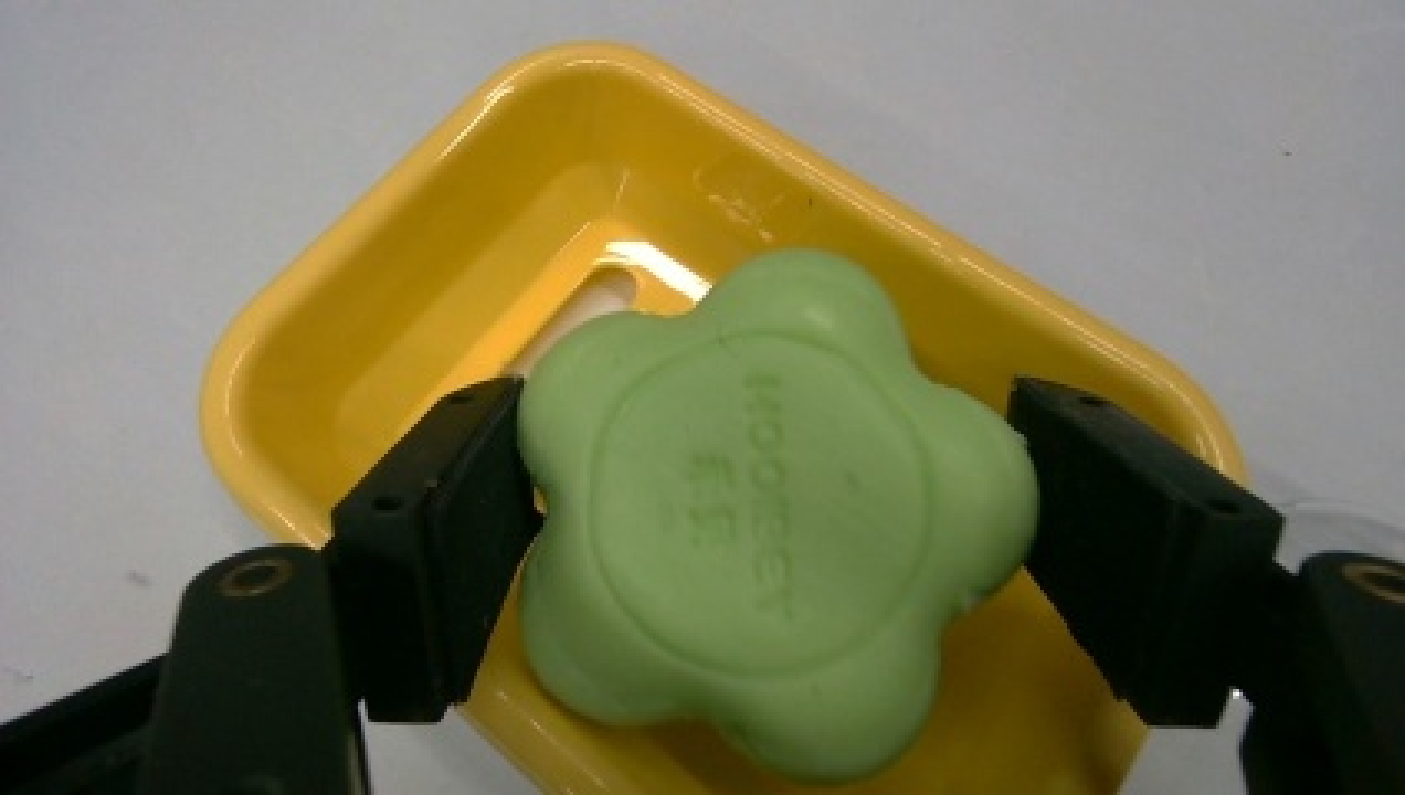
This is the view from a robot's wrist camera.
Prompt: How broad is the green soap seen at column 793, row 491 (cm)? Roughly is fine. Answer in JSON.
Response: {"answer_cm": 5}

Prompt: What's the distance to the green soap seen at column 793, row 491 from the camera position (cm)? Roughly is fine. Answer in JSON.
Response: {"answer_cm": 8}

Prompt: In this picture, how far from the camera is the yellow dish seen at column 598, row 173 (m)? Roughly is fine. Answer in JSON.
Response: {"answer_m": 0.13}

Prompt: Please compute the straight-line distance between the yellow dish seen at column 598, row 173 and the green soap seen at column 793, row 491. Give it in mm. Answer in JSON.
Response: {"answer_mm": 80}

